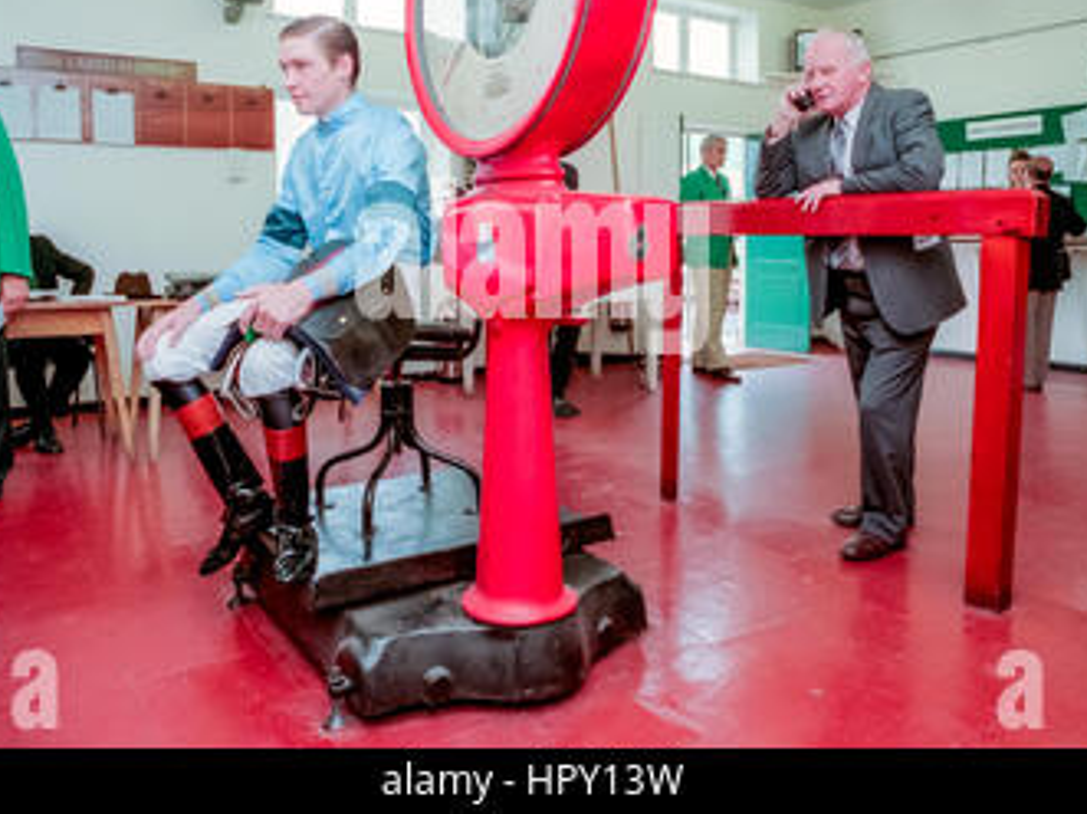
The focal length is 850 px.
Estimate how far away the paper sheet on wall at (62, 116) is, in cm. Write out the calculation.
Endpoints: (58, 84), (58, 142)
Physical size ≈ 29.9 cm
Size in pixels = 142 - 84 = 58 px
Distance = focal length * physical size / size in pixels = 850 * 29.9 / 58 = 438.2 cm
